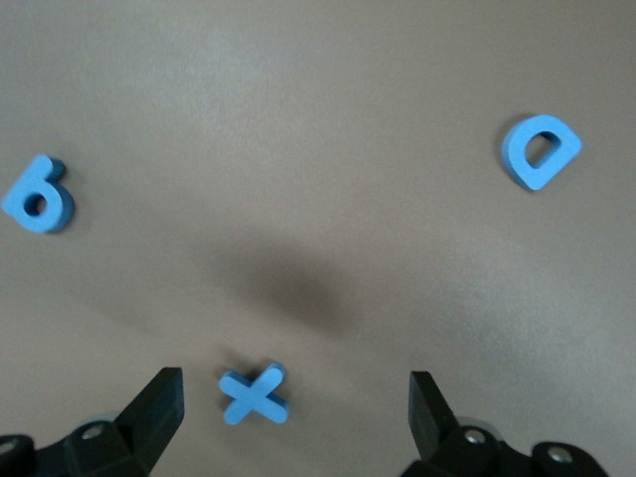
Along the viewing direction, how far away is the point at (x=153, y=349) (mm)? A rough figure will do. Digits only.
194
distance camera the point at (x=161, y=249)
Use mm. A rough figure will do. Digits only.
188
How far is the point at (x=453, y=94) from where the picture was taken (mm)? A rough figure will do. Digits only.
182
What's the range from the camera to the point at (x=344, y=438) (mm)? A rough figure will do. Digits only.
201
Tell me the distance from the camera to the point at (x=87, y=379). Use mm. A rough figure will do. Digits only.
195
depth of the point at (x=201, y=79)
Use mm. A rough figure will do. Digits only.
179
